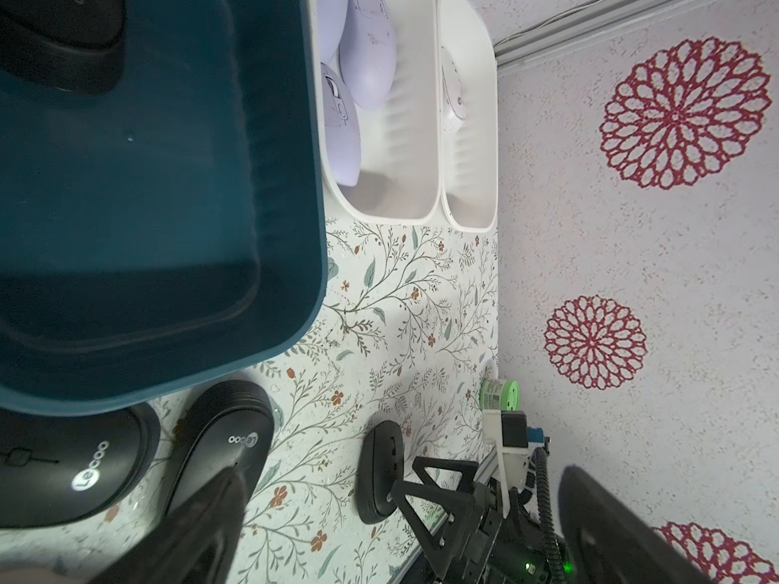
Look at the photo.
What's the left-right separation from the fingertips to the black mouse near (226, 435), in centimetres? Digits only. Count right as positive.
-11.7
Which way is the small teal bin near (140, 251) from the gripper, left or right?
left
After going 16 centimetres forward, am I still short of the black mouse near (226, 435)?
No.
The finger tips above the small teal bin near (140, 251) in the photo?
No.
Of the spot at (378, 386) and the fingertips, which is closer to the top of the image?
The spot at (378, 386).
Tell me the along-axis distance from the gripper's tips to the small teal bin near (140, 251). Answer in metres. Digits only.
0.119
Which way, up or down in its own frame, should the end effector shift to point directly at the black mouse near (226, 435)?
down
